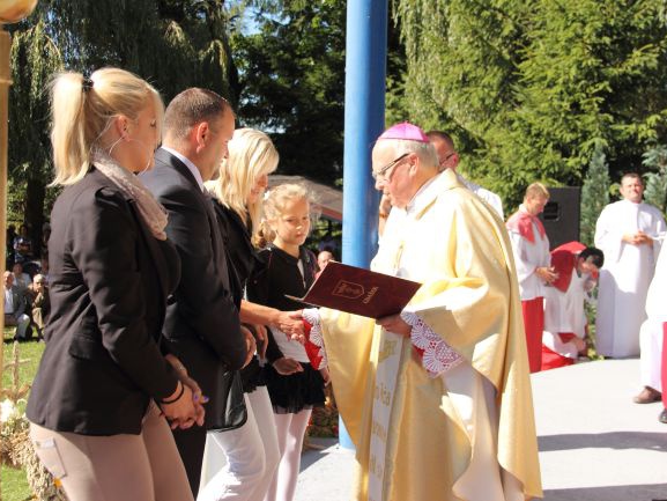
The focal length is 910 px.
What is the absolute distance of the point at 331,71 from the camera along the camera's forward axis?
31365 millimetres

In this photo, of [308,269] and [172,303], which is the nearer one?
[172,303]

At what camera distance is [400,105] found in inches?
956

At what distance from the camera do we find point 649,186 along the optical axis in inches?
507

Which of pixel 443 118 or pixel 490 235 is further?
pixel 443 118

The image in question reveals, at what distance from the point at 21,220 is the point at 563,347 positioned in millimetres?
21818

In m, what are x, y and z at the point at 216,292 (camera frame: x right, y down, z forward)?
(-0.37, 0.13, 2.90)

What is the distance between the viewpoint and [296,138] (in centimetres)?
3143

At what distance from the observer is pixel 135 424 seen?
2460mm

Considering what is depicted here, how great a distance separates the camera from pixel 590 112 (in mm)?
19026

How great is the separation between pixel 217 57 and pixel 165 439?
19972mm

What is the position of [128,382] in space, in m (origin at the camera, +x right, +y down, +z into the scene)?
(-0.55, 0.35, 2.45)

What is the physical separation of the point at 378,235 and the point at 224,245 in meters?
2.42

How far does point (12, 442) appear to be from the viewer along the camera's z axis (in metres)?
5.22

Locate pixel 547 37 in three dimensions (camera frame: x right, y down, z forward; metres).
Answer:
(4.60, -4.57, 19.52)

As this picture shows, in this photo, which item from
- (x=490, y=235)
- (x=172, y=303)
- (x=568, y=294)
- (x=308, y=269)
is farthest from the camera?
(x=568, y=294)

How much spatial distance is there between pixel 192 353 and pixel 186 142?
716 mm

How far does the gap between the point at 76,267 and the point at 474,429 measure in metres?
1.86

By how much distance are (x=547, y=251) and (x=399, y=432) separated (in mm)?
6870

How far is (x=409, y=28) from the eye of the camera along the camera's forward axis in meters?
22.9

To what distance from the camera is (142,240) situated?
8.13ft

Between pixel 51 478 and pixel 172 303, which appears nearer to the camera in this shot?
pixel 172 303

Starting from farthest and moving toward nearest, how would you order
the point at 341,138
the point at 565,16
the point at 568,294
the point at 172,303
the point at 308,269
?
1. the point at 341,138
2. the point at 565,16
3. the point at 568,294
4. the point at 308,269
5. the point at 172,303
